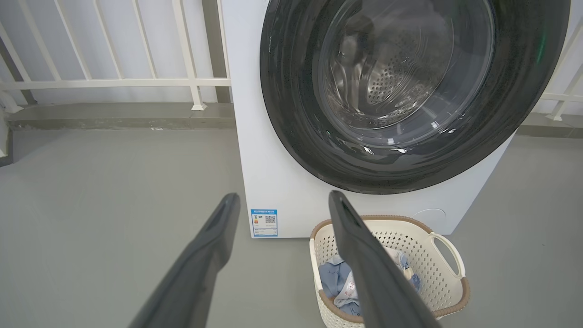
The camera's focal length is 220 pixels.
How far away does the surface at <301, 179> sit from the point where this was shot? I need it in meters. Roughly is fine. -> Maybe 0.49 meters.
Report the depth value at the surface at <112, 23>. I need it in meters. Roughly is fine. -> 0.90 meters from the camera.
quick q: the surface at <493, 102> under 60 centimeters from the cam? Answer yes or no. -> yes
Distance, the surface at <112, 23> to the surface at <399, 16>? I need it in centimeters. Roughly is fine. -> approx 113 centimeters
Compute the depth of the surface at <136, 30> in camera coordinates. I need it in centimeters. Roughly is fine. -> About 93 centimeters from the camera.
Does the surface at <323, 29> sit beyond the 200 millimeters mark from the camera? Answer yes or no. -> yes
